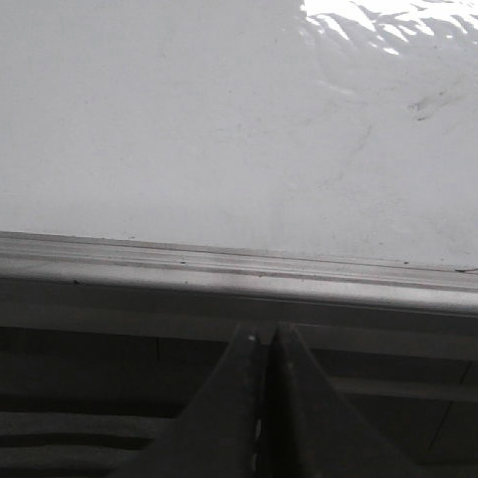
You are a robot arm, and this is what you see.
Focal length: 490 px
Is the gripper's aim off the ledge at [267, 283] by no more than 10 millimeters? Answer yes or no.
no
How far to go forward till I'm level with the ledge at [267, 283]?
0.077 meters
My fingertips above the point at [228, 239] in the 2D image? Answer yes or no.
no
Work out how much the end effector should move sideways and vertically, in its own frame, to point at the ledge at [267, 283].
0.001 meters right, 0.021 meters down
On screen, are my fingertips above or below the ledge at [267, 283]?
below
